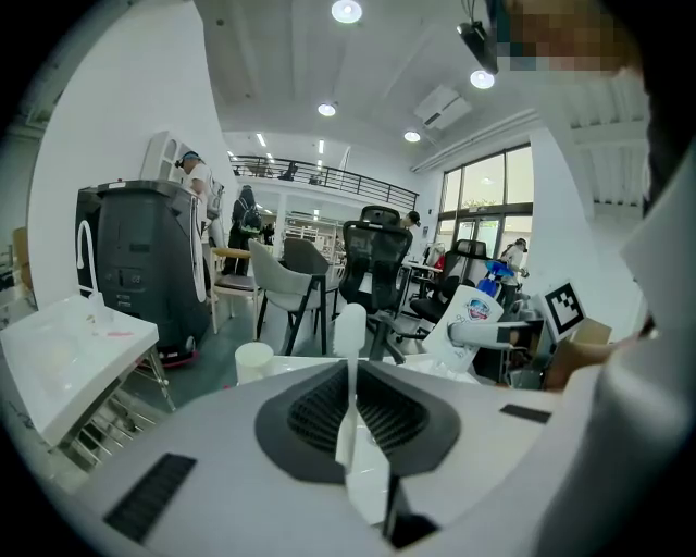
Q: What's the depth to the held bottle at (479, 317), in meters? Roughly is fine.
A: 0.19 meters
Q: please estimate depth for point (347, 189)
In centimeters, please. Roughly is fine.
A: 563 centimeters
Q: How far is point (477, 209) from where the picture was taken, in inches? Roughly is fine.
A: 148 inches
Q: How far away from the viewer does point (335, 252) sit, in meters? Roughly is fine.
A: 5.29 meters
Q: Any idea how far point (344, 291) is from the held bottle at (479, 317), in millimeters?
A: 1187 millimeters
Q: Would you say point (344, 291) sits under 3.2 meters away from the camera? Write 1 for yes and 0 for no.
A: 1
